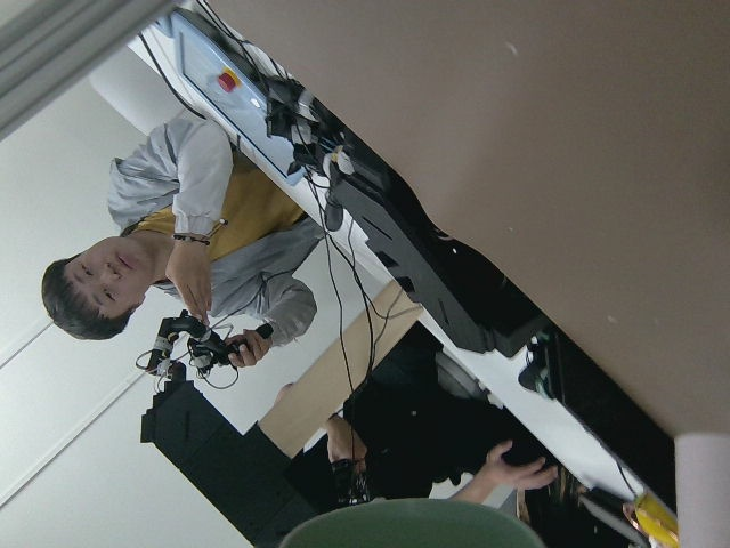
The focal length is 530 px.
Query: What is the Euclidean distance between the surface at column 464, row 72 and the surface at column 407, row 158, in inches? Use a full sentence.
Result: The 3D distance between the surface at column 464, row 72 and the surface at column 407, row 158 comes to 5.3in.
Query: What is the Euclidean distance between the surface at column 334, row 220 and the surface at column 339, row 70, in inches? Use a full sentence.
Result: The 3D distance between the surface at column 334, row 220 and the surface at column 339, row 70 comes to 17.9in.
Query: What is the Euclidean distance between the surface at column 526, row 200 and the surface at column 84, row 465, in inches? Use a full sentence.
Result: The 3D distance between the surface at column 526, row 200 and the surface at column 84, row 465 comes to 91.7in.
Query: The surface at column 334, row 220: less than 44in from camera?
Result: yes
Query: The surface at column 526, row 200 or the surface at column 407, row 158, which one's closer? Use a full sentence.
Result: Between the surface at column 407, row 158 and the surface at column 526, row 200, the one more in the foreground is the surface at column 526, row 200.
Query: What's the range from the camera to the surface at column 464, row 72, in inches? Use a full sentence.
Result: Judging by eye, the surface at column 464, row 72 is 13.3in from the camera.
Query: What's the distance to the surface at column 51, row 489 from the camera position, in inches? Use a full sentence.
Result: Looking through the camera, the surface at column 51, row 489 is about 83.8in away.
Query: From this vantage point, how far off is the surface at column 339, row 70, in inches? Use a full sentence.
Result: The camera depth at the surface at column 339, row 70 is 17.4in.
